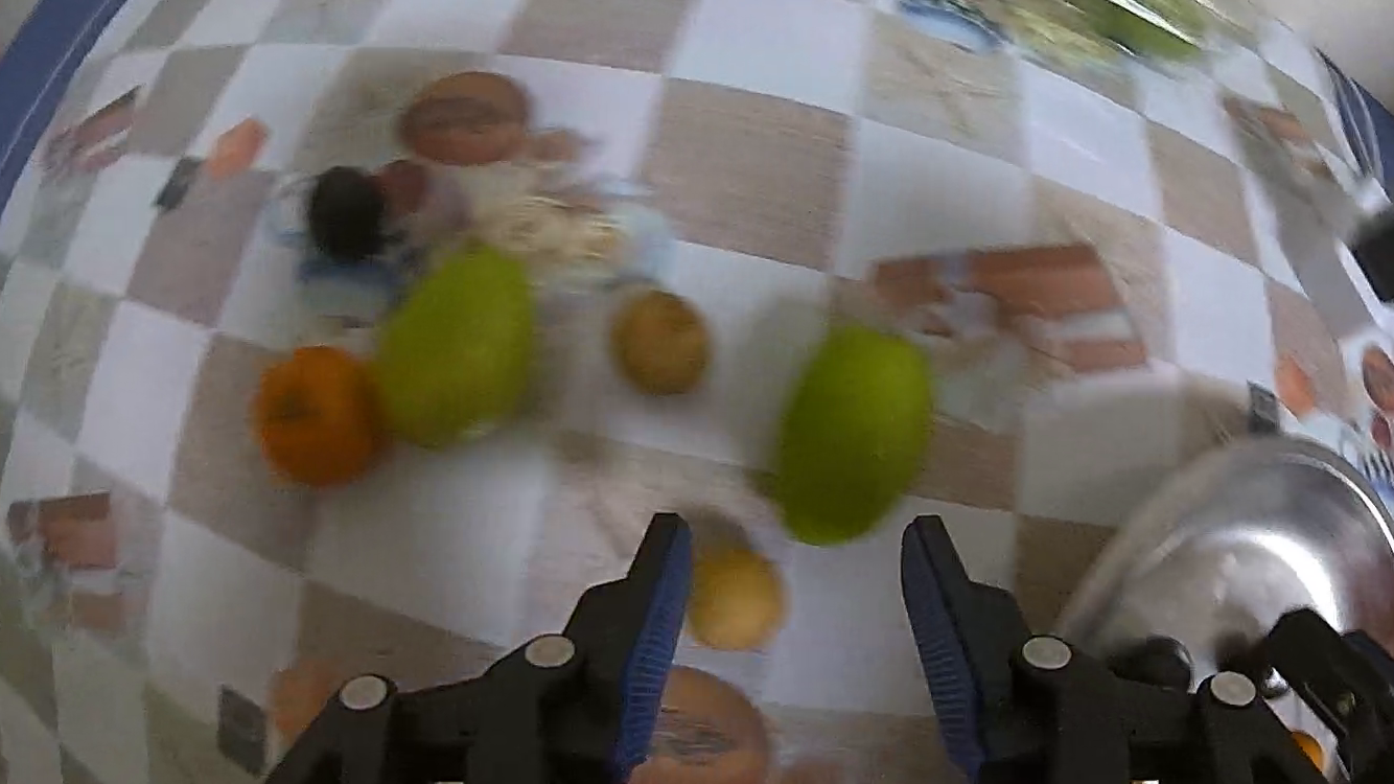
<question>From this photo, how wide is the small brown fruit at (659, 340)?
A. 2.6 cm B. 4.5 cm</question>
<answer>A</answer>
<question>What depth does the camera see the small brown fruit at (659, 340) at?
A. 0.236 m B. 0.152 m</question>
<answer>B</answer>
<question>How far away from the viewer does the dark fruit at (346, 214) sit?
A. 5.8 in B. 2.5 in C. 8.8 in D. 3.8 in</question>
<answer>A</answer>
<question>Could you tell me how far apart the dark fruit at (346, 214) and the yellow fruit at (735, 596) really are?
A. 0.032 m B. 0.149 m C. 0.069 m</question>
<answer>B</answer>
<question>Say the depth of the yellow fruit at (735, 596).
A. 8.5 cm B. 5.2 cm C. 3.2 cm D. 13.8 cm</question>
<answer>D</answer>
